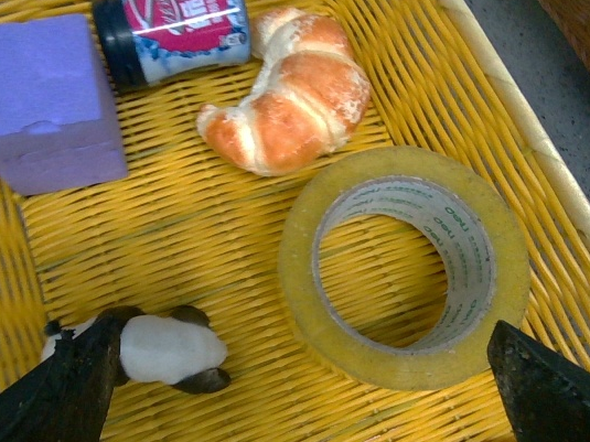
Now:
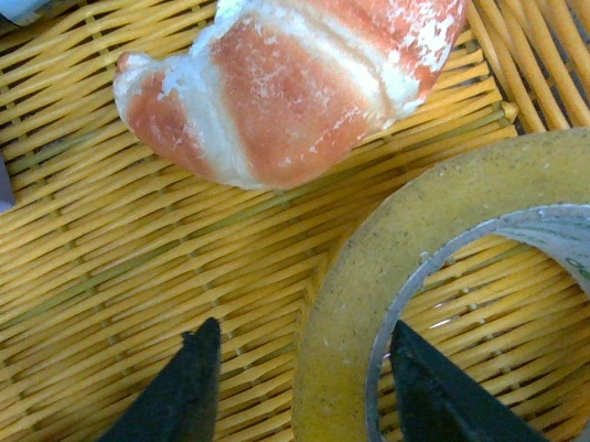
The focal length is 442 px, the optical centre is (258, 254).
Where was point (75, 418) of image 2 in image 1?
[144, 299]
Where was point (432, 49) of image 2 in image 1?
[350, 112]
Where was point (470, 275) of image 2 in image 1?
[376, 238]
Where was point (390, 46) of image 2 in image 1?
[331, 108]
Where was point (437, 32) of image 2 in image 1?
[352, 105]
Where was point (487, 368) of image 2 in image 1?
[386, 291]
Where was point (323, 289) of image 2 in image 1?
[296, 202]
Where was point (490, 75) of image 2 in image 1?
[390, 138]
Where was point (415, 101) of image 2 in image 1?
[344, 137]
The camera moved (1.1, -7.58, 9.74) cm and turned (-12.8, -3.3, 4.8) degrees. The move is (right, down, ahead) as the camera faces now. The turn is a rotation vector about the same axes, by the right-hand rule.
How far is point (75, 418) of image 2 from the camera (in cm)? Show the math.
Same point in image 1: (144, 299)
Lens distortion: small
Corrected for the turn = (144, 299) rotated by (12.8, 3.3, -4.8) degrees = (171, 208)
Parallax in y = 208 − 418 = -210 px
Pixels from centre = 208 − 254 = -46 px
Depth = (focal length × move down − pixels from centre × move ahead) / parallax = (442 × (-7.58) − (-46) × 9.74) / (-210) = (-3350.36 − (-448.04)) / (-210) = -2902.32 / (-210) = 13.8 cm
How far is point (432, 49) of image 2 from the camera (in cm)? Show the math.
Same point in image 1: (350, 112)
Lens distortion: small
Corrected for the turn = (350, 112) rotated by (12.8, 3.3, -4.8) degrees = (370, -20)
Parallax in y = -20 − 49 = -69 px
Pixels from centre = -20 − 254 = -274 px
Depth = (focal length × move down − pixels from centre × move ahead) / parallax = (442 × (-7.58) − (-274) × 9.74) / (-69) = (-3350.36 − (-2668.76)) / (-69) = -681.6 / (-69) = 9.9 cm
